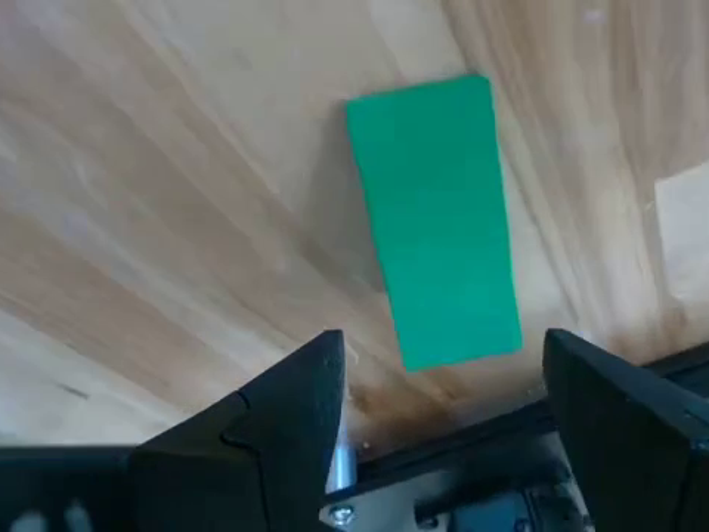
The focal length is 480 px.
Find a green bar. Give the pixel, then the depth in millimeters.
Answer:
[436,222], 105 millimeters

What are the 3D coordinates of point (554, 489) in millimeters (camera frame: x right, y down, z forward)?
(76, 86, 175)

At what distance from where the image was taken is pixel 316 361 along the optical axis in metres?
0.089

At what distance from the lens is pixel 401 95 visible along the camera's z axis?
0.097 m

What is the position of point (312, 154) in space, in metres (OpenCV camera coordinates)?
(-0.009, -0.025, 0.111)

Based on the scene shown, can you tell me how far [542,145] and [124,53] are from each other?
9.1 cm

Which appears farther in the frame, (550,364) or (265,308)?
(265,308)

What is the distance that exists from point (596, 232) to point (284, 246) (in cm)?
8.9

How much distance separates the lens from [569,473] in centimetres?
17.4

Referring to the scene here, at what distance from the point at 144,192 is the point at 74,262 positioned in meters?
0.030

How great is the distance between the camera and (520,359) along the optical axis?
6.82 inches

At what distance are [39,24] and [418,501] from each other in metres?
0.186

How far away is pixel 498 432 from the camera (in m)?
0.184

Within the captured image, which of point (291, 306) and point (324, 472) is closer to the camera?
point (324, 472)

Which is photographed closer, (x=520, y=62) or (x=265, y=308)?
(x=520, y=62)

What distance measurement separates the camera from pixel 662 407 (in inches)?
2.52

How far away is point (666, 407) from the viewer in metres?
0.064

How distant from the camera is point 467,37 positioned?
3.70 inches
